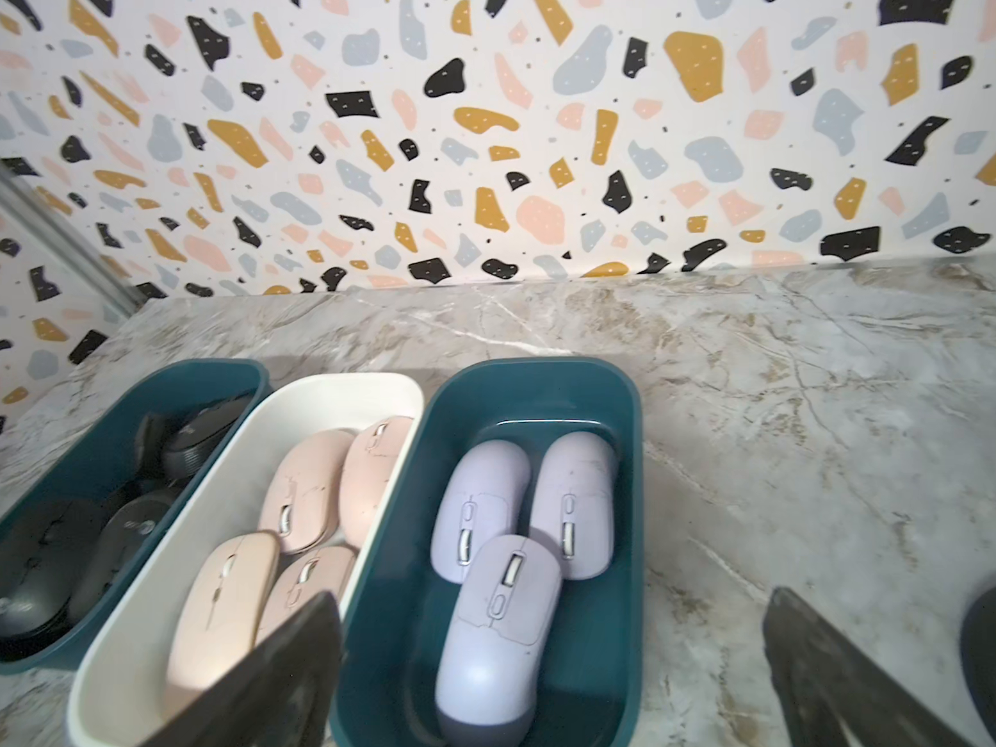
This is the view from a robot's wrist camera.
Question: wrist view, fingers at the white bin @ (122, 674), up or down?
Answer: Down

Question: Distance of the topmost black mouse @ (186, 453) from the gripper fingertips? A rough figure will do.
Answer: ~40 cm

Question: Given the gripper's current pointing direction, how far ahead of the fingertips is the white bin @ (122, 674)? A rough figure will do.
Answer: ~9 cm

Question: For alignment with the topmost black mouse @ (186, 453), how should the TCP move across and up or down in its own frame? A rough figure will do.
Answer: 30 cm left / 13 cm down

